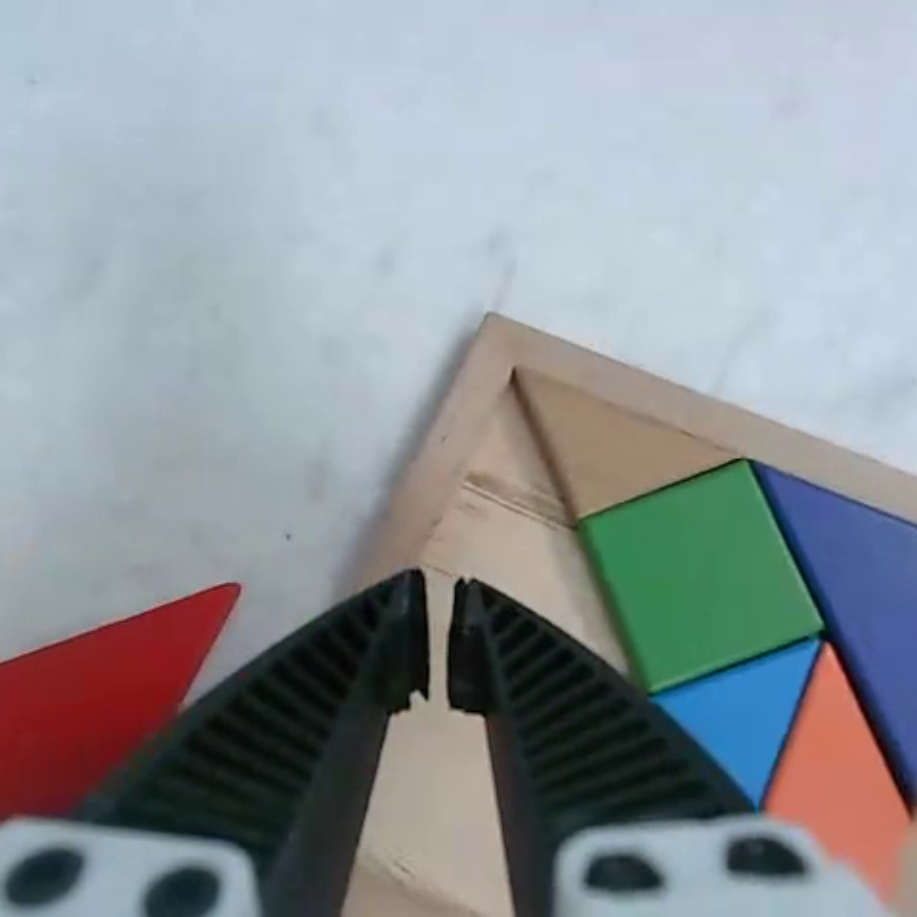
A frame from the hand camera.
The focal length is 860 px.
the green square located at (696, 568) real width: 3.4 centimeters
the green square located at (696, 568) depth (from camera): 15.9 centimeters
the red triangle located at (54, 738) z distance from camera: 16.2 centimeters
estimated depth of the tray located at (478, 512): 17.1 centimeters
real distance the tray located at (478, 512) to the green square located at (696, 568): 4.3 centimeters
